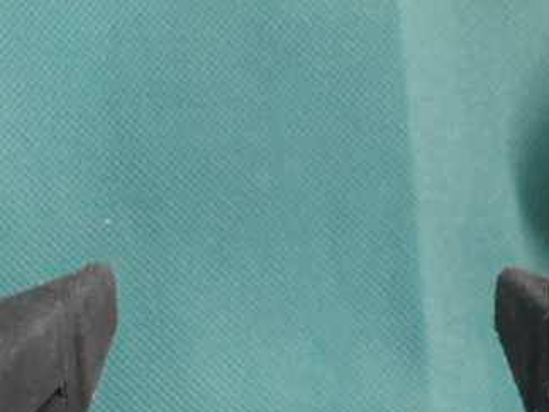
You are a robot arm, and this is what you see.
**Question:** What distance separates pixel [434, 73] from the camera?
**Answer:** Maybe 24.1 cm.

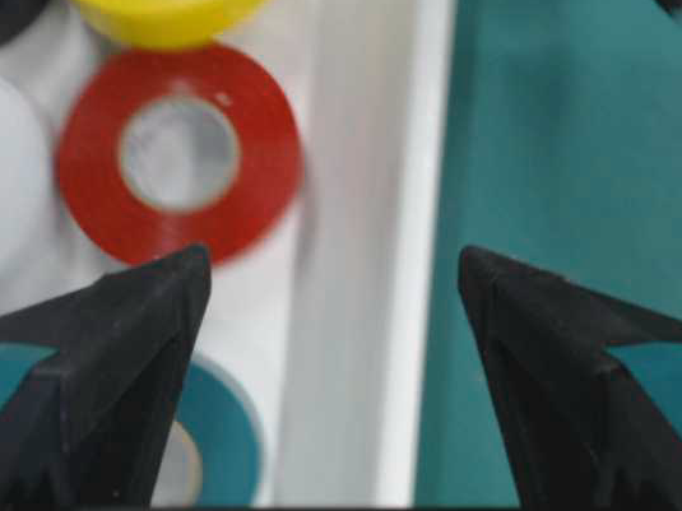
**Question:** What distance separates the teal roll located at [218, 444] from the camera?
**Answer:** Maybe 23.8 cm.

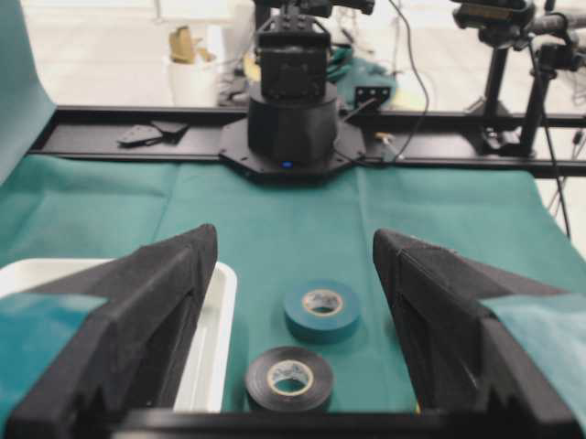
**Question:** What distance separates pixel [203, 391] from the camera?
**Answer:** Maybe 43.5 cm.

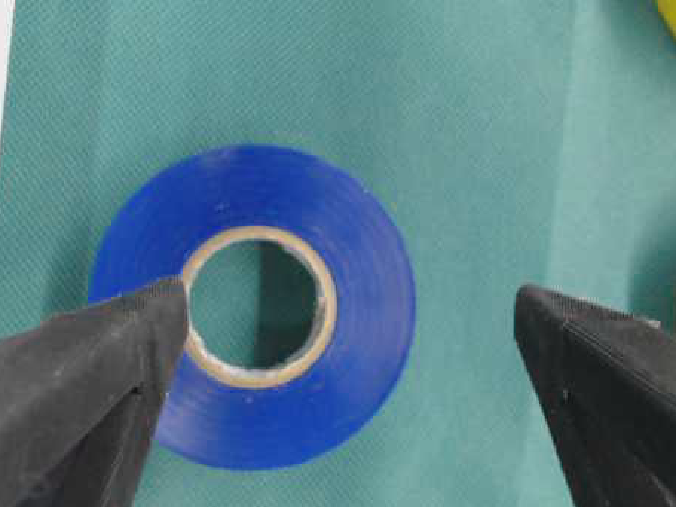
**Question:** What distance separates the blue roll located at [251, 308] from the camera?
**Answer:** Maybe 23.0 cm.

